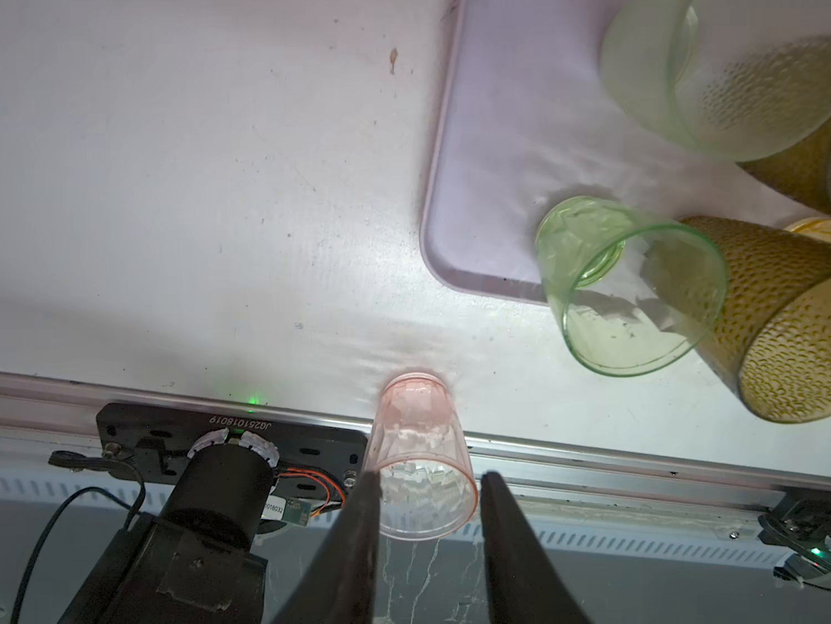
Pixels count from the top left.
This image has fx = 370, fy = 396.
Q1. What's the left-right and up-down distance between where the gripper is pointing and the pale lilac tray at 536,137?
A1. 62 mm right and 63 mm up, then it's aligned.

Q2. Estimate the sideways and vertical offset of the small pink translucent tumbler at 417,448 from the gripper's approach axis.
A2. The in-plane displacement from the gripper axis to the small pink translucent tumbler at 417,448 amounts to 5 mm left and 85 mm down.

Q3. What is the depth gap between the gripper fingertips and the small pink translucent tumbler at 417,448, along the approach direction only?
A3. Around 90 mm forward.

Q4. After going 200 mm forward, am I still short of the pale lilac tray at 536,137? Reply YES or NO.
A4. NO.

